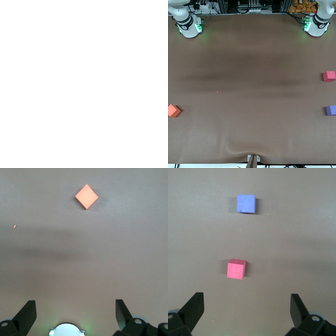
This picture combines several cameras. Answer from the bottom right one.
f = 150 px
Query: Forward distance along the approach axis, fingertips to the purple cube near (x=246, y=204)? Answer in a sentence.
Result: The forward distance from the fingertips along the gripper's axis to the purple cube near (x=246, y=204) is 0.363 m.
Query: Forward distance along the approach axis, fingertips to the pinkish-red cube near (x=236, y=268)? Answer in a sentence.
Result: The forward distance from the fingertips along the gripper's axis to the pinkish-red cube near (x=236, y=268) is 0.386 m.
Query: left or right of the gripper, the purple cube near (x=246, y=204)? Answer in a sentence.
Result: From the hand's current position, the purple cube near (x=246, y=204) is to the left.
